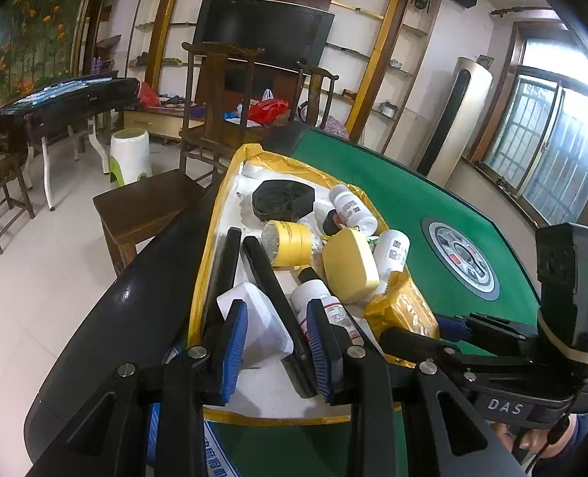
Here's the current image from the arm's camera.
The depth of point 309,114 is 138.9 centimetres.
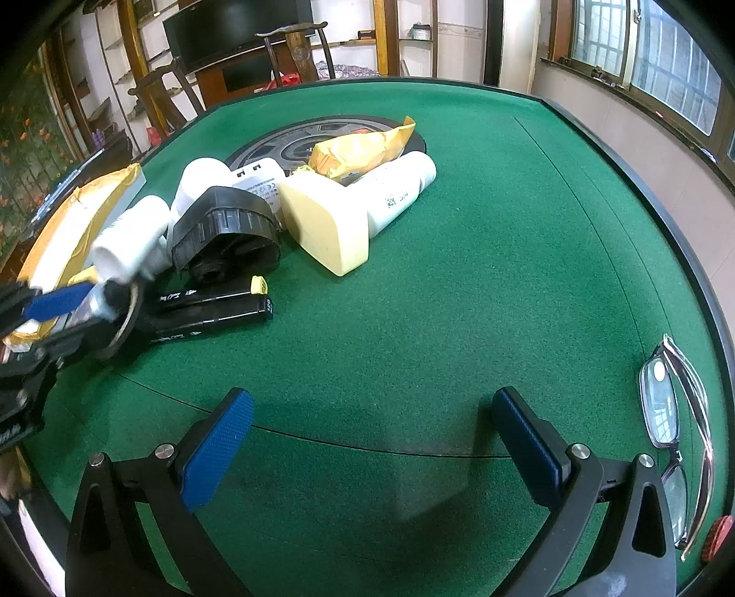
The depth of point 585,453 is 6.1 centimetres.
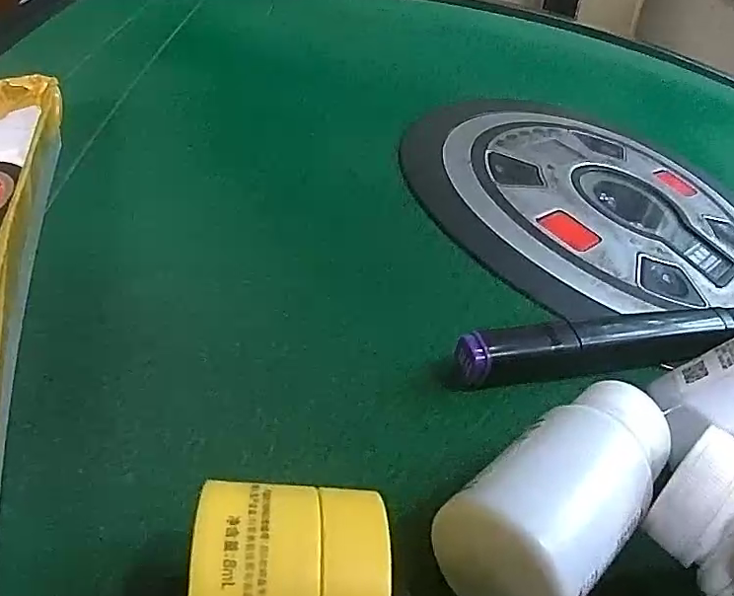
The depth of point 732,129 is 45.1 centimetres.
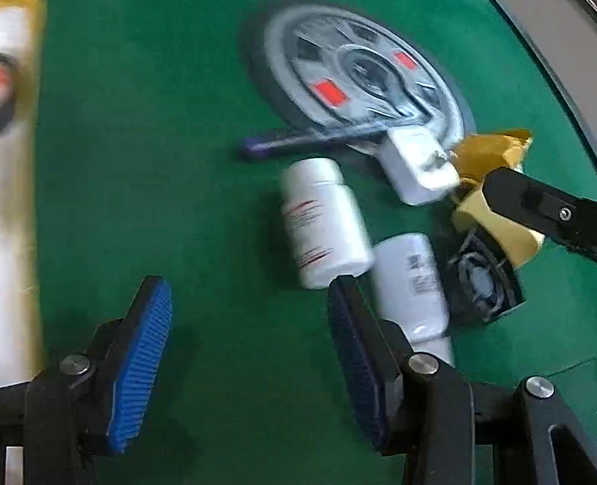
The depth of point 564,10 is 103.2 centimetres.
